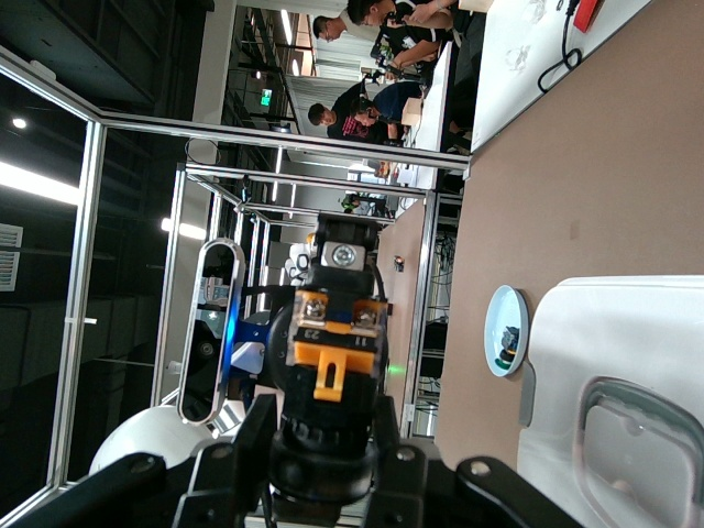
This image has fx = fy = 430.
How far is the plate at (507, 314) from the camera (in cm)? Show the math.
True size ≈ 18.0 cm
Edges: (506, 285), (506, 374)
Apparent size = 374 - 285 = 89 px
Depth = focal length × true size / apparent size = 430 × 18.0 / 89 = 87.0 cm
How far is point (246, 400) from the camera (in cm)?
28.4
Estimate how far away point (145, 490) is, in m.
0.103
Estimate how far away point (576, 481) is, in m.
0.327
